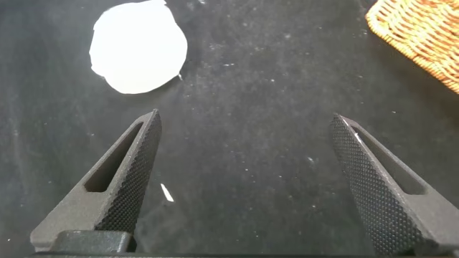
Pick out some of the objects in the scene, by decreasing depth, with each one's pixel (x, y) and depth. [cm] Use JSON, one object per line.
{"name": "white round paper", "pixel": [137, 48], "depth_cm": 27.9}
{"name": "wicker basket", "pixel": [425, 31], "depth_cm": 20.3}

